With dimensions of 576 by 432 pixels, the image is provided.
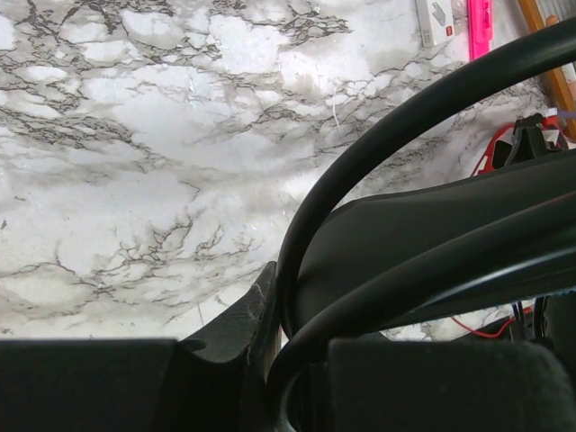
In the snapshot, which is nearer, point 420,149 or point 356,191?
point 356,191

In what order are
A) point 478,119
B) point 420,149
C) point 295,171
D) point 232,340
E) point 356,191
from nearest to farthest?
point 232,340 < point 295,171 < point 356,191 < point 420,149 < point 478,119

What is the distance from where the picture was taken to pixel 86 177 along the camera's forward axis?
28.1 cm

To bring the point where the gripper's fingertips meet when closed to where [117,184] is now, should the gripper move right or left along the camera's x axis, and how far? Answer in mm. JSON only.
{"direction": "left", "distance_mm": 127}

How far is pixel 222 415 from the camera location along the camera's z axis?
4.5cm

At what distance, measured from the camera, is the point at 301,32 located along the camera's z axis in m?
0.325

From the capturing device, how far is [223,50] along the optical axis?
0.301 m

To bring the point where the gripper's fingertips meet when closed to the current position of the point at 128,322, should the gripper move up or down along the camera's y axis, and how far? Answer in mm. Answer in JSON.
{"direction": "down", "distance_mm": 64}

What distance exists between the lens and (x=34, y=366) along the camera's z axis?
0.113 ft

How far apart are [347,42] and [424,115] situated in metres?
0.302

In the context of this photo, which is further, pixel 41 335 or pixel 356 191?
pixel 356 191

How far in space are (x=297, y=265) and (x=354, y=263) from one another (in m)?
0.020

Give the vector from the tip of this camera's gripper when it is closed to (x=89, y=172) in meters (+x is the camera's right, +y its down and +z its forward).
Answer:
(-0.142, -0.051, 0.132)

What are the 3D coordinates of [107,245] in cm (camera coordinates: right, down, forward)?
(-13.2, 2.2, 29.7)

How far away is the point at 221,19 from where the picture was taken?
296 millimetres

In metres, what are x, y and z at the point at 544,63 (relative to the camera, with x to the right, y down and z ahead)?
(0.047, -0.028, 0.068)

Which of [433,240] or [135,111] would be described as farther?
[135,111]

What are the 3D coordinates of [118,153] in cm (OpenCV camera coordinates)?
(-12.0, -4.4, 28.6)

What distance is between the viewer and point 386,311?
6.8 cm

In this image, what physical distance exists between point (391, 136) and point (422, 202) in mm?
20

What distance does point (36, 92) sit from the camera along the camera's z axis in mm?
258

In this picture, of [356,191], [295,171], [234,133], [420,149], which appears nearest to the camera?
[234,133]

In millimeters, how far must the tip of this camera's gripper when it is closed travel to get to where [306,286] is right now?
49

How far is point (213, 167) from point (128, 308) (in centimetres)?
12.9

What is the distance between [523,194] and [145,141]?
26.9cm

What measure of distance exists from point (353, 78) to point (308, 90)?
49 millimetres

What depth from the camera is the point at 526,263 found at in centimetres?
5.7
